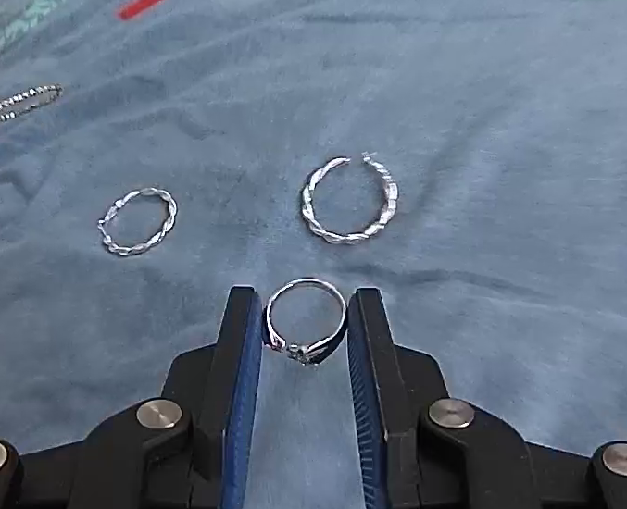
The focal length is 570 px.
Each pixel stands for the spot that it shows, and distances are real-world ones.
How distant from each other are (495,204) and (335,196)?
2.65 inches

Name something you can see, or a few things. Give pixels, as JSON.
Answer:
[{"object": "silver ring", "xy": [306, 284]}, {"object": "necklace", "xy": [9, 104]}]

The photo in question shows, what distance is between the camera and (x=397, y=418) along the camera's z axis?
0.08 m

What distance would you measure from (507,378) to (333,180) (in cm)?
11.6

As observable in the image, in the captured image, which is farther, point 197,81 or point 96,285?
point 197,81

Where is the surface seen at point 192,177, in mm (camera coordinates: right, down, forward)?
(-59, -37, 274)

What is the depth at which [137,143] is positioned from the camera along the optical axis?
0.30 meters

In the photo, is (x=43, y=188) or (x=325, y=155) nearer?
(x=325, y=155)

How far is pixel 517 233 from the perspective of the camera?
204mm

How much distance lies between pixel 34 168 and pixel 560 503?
0.34m

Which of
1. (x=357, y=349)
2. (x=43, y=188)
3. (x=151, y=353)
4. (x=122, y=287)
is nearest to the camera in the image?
(x=357, y=349)

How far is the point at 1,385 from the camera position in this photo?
0.784ft

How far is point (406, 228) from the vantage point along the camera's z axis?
220mm

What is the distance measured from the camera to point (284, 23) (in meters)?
0.33

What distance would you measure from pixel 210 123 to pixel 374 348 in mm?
219

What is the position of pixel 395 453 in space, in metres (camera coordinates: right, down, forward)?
(0.012, 0.029, 0.078)

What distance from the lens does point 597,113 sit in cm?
22.5

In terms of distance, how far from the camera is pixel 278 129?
274 millimetres
